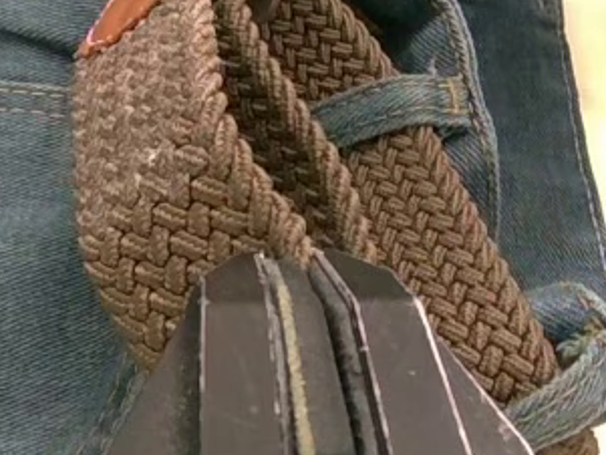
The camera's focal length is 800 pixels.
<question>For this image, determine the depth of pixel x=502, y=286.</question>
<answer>Depth: 14.7cm.</answer>
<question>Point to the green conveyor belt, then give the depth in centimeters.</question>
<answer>The camera can't see the green conveyor belt from here.</answer>
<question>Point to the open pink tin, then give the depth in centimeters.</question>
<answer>I can't find the open pink tin in this picture.</answer>
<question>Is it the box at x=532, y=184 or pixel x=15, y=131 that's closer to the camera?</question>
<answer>I can't see the box here.</answer>
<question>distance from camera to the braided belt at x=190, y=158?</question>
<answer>Around 10.4cm.</answer>
